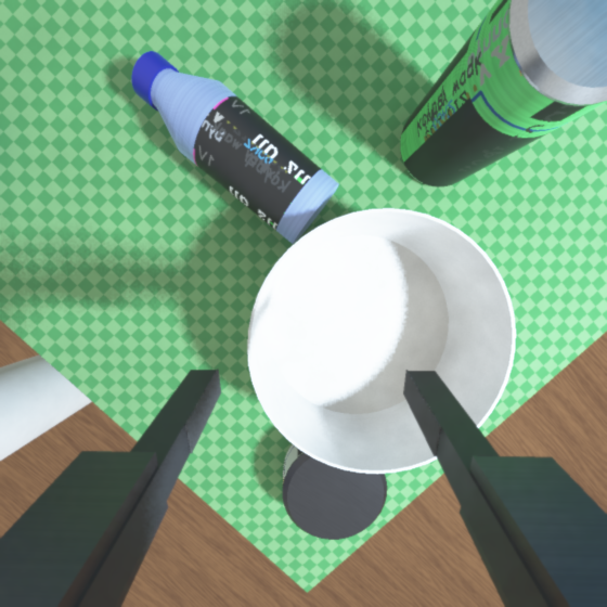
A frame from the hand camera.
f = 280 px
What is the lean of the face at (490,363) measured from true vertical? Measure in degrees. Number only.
1

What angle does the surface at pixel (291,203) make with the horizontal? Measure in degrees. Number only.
20

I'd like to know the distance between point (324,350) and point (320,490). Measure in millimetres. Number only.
108

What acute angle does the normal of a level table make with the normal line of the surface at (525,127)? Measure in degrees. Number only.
90

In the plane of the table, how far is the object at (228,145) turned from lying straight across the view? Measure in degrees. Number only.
39

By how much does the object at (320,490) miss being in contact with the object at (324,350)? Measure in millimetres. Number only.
7

